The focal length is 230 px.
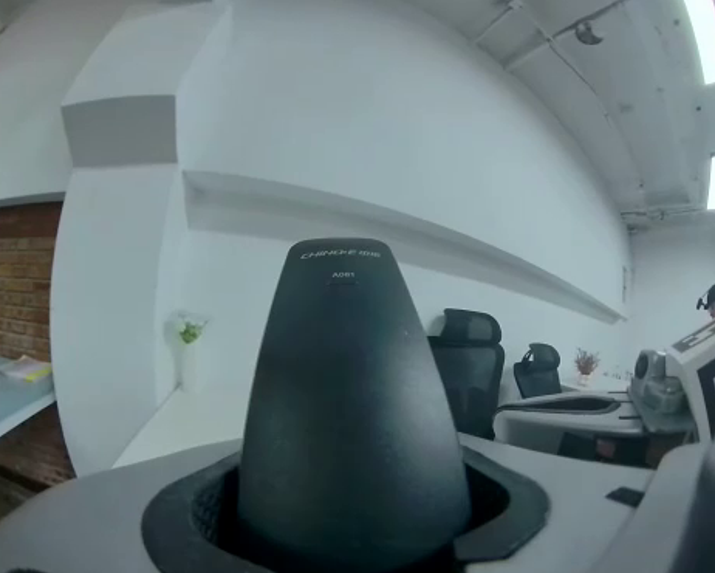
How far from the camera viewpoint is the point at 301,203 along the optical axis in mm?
862

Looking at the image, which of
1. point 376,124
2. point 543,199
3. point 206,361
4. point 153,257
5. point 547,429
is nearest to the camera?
point 547,429

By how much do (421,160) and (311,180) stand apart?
0.47 metres

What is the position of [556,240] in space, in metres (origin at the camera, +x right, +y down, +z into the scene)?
(1.378, -0.357, 1.363)

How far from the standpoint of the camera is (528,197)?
1.23 meters

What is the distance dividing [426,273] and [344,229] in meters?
0.44

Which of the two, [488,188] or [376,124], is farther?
[488,188]

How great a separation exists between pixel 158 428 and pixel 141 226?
0.55m

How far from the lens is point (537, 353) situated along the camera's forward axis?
1.10 m

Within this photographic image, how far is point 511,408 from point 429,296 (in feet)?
3.20

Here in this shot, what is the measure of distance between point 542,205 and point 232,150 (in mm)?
1723

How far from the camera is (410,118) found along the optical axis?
0.90 metres

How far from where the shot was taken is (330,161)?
2.480 ft

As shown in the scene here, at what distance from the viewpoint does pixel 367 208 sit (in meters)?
0.86

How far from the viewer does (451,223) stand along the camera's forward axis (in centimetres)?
94.5

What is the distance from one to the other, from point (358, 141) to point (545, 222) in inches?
52.00

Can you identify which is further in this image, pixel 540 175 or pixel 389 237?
pixel 540 175

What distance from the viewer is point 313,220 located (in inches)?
35.23

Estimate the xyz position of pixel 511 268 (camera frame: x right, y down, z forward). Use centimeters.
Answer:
(98.3, -13.5, 136.0)

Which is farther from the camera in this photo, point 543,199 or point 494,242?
point 543,199

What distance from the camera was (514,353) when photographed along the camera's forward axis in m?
1.37

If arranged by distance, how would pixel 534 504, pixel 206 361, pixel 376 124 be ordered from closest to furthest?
pixel 534 504, pixel 206 361, pixel 376 124

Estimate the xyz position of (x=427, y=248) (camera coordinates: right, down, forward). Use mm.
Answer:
(336, -185, 1102)
